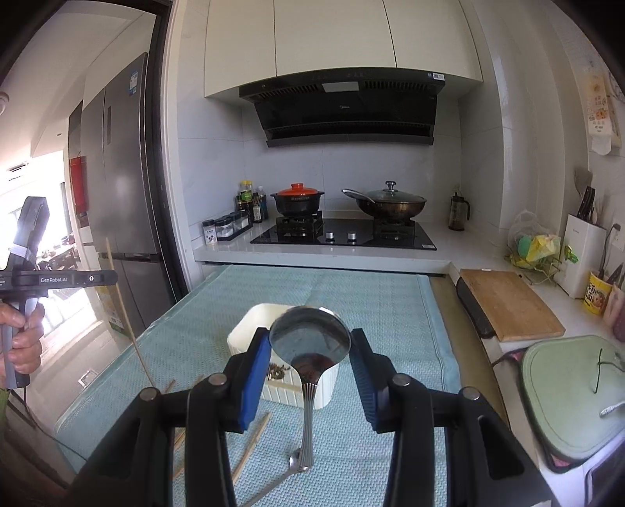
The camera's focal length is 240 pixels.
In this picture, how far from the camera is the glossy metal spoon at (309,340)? Roughly 104mm
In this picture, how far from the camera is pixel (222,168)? Roughly 1114mm
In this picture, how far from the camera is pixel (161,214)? Roughly 850mm
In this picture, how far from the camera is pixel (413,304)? Roughly 612mm
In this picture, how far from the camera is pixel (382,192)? Roughly 951mm
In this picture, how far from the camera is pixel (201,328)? Roughly 565mm
